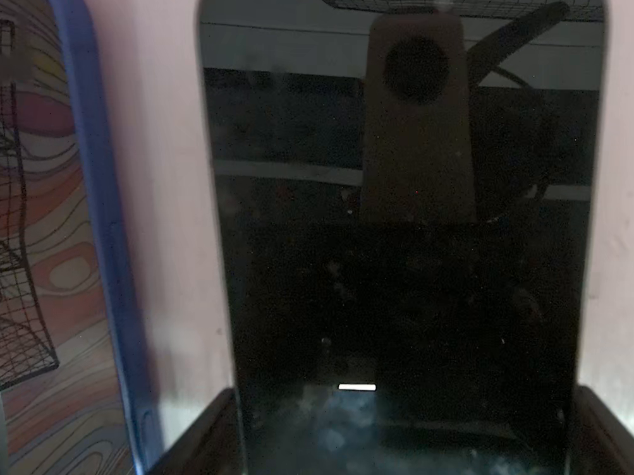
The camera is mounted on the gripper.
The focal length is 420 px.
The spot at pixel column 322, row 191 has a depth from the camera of 0.076 meters.
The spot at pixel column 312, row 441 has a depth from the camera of 0.094 meters.
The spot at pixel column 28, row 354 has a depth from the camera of 0.106 meters.
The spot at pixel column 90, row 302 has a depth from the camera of 0.099 meters.
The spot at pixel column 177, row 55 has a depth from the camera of 0.084 meters.
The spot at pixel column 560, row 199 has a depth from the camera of 0.067 meters.
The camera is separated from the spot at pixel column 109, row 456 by 0.111 meters.
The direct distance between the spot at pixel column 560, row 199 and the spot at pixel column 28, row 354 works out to 0.111 meters.
